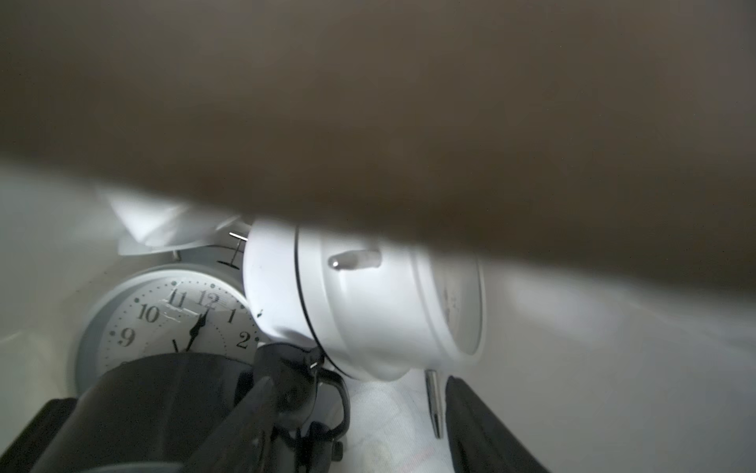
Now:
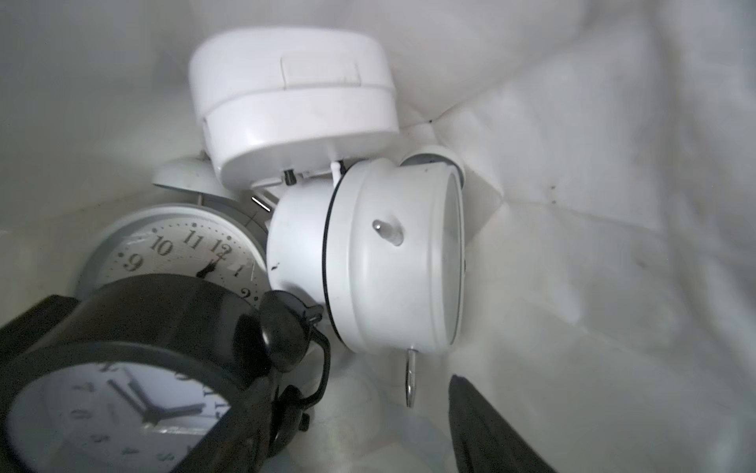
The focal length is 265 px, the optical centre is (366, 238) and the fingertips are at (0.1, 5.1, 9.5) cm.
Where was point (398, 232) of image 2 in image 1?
[372, 255]
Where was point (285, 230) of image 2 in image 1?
[259, 273]
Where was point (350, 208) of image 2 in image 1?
[316, 241]
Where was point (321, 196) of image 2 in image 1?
[285, 233]
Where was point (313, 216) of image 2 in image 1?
[282, 255]
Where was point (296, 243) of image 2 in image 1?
[274, 285]
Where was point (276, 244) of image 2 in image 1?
[254, 289]
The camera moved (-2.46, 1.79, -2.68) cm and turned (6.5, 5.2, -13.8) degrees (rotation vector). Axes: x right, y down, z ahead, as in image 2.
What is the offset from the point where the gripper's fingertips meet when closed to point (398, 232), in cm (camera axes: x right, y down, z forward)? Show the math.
In image 1: (372, 255)
Lens distortion: small
Without the rotation = (372, 255) rotated by (-6.5, -5.2, 13.8) degrees = (340, 283)
Parallax in x = 340 - 398 = -58 px
Pixels from centre = 340 - 366 = -26 px
Depth = (focal length * move right - pixels from centre * move ahead) / parallax = (265 * (-2.46) - (-26) * (-2.68)) / (-58) = (-651.9 - 69.68) / (-58) = -721.58 / (-58) = 12.4 cm
Right of the camera = (x - centre x) * depth / focal length = (398 - 366) * 12.4 / 265 = 1.5 cm
Down from the camera = (y - centre y) * depth / focal length = (232 - 238) * 12.4 / 265 = -0.3 cm
From the fingertips = (right, down, depth) - fingertips = (1.5, -0.3, 12.4) - (0.1, 5.1, 9.5) = (1.4, -5.4, 2.9) cm
Between the fingers? no
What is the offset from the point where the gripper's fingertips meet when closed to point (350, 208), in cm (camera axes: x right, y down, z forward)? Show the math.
In image 1: (316, 241)
Lens distortion: small
Without the rotation = (316, 241) rotated by (-6.5, -5.2, 13.8) degrees = (288, 256)
Parallax in x = 288 - 350 = -62 px
Pixels from centre = 288 - 366 = -78 px
Depth = (focal length * move right - pixels from centre * move ahead) / parallax = (265 * (-2.46) - (-78) * (-2.68)) / (-62) = (-651.9 - 209.04) / (-62) = -860.94 / (-62) = 13.9 cm
Right of the camera = (x - centre x) * depth / focal length = (350 - 366) * 13.9 / 265 = -0.8 cm
Down from the camera = (y - centre y) * depth / focal length = (208 - 238) * 13.9 / 265 = -1.6 cm
From the fingertips = (right, down, depth) - fingertips = (-0.8, -1.6, 13.9) - (0.1, 5.1, 9.5) = (-0.9, -6.7, 4.4) cm
Between the fingers? no
